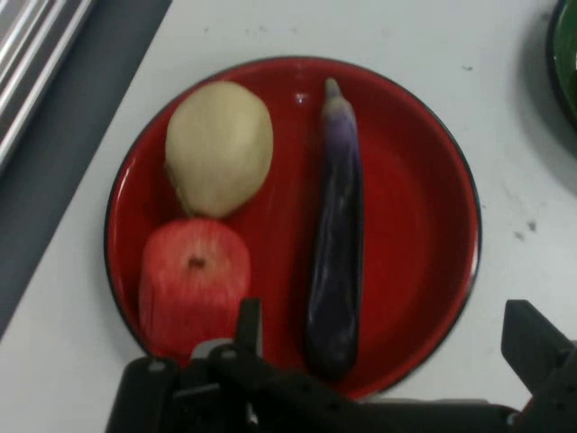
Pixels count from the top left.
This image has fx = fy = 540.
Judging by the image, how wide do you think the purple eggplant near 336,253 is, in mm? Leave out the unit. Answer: 29
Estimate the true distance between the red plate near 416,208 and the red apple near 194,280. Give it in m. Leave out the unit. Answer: 0.161
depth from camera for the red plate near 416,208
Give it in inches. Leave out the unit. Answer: 14.8
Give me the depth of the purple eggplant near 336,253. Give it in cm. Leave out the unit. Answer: 34.7
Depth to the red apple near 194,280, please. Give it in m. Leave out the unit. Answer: 0.310
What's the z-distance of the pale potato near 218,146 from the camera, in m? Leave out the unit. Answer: 0.346
